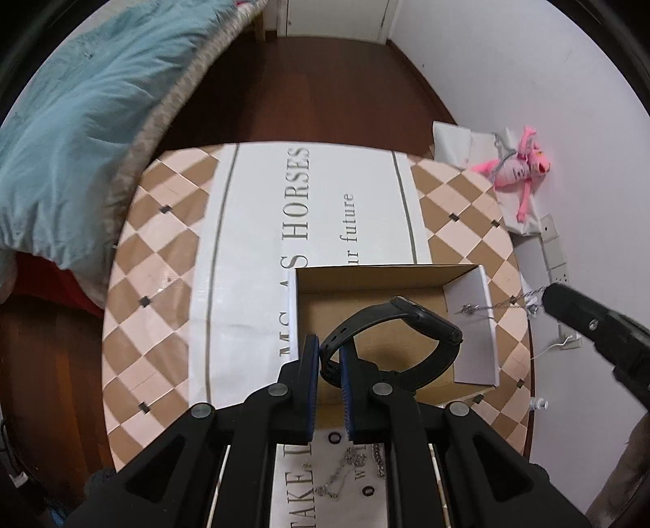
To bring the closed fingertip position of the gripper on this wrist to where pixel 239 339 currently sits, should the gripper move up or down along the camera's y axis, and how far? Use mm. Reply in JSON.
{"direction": "down", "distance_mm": 28}

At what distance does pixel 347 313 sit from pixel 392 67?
190.5cm

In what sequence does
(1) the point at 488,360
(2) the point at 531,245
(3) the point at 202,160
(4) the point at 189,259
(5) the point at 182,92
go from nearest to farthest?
(1) the point at 488,360 < (4) the point at 189,259 < (3) the point at 202,160 < (5) the point at 182,92 < (2) the point at 531,245

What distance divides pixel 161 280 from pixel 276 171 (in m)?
0.194

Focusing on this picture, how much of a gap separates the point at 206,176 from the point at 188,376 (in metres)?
0.245

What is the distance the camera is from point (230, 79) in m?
1.031

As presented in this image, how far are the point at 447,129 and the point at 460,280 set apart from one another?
813 millimetres

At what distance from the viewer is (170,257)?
0.803 feet

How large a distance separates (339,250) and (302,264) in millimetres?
44

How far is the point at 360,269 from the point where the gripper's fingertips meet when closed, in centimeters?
8.2

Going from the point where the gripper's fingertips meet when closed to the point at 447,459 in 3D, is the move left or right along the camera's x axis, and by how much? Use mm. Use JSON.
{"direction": "right", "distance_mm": 36}

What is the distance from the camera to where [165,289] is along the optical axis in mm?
233

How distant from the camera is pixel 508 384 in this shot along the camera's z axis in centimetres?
24.2

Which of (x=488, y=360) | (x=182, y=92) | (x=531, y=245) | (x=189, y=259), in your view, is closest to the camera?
(x=488, y=360)

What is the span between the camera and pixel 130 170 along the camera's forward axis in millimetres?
305

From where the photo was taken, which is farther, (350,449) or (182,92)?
(182,92)

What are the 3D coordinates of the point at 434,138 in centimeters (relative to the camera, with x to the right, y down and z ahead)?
(40.1, -51.0, 76.2)

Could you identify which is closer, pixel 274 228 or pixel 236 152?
pixel 274 228

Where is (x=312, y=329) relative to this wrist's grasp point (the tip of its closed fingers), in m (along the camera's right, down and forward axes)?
(-0.014, 0.018, 0.109)

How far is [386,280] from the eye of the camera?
231 millimetres

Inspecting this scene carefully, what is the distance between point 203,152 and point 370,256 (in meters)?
0.277

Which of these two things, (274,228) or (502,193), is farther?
(502,193)

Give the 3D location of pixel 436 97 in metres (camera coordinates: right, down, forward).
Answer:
(0.642, -1.048, 1.082)

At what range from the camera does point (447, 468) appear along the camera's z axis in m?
0.049

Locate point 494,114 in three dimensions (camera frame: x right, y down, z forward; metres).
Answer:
(0.703, -0.677, 0.703)

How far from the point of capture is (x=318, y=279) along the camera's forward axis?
0.212 metres

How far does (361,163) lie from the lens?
1.038 feet
